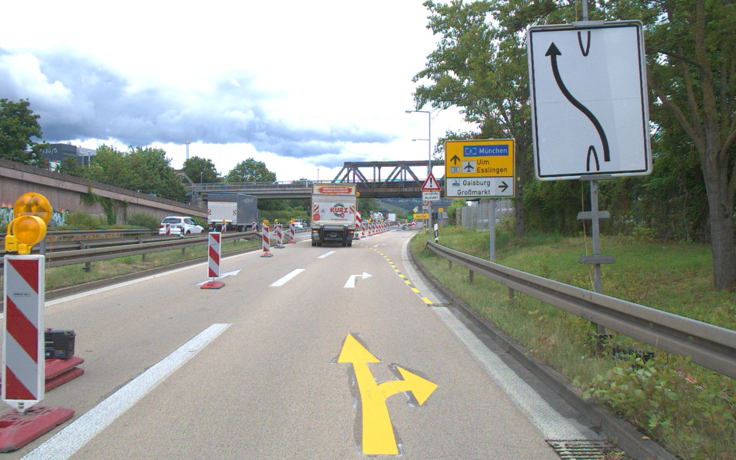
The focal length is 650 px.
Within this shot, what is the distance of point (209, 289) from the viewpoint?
15.1 m

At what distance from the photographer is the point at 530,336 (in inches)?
320

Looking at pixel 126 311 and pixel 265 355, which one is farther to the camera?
pixel 126 311

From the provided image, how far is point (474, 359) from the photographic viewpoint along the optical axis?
767 cm

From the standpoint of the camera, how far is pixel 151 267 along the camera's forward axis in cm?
1926

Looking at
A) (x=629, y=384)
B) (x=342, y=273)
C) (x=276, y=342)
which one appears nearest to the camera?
(x=629, y=384)

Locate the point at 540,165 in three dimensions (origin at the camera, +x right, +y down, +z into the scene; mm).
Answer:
(1875, -674, 7084)

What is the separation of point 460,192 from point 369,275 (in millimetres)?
5917

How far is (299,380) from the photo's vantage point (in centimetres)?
653

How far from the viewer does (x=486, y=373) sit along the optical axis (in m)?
6.94

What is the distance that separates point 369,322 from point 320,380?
12.8 ft

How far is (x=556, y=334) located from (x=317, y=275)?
12.0 metres

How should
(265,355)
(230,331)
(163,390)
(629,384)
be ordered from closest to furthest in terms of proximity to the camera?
(629,384), (163,390), (265,355), (230,331)

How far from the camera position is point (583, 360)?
255 inches

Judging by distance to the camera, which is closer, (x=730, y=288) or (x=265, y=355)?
(x=265, y=355)

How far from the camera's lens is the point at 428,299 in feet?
44.6

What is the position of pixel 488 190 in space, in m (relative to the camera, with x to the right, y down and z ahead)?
(4.32, -1.37, 23.41)

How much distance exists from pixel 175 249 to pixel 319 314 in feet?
42.3

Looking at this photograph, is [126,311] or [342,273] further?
[342,273]

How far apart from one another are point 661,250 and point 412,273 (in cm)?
731

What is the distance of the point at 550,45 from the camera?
7074 mm

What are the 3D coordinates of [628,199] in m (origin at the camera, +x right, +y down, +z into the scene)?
(10.55, -1.17, 26.30)

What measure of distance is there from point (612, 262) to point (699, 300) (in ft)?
19.2
